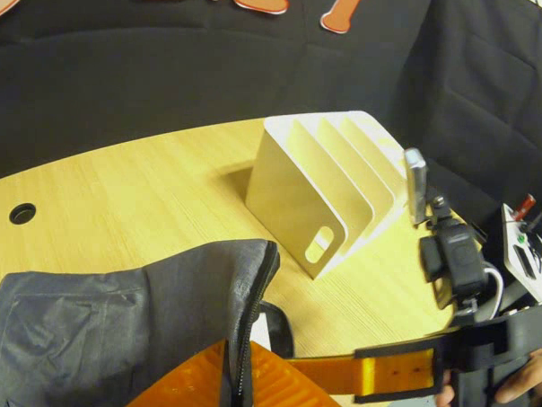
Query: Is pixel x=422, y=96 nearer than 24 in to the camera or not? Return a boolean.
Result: False
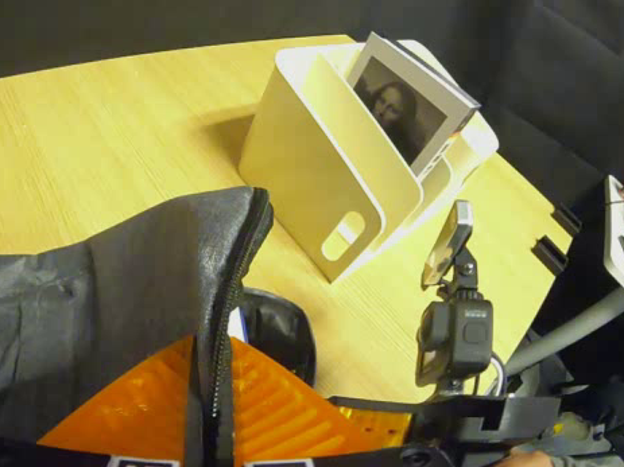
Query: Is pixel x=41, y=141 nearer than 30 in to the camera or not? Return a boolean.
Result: True
